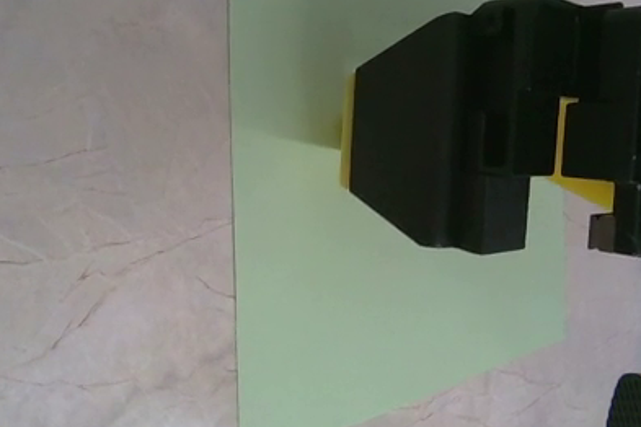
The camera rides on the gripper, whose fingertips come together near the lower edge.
How far are the tips of the gripper jaws from the paper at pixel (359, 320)?
14.2 centimeters
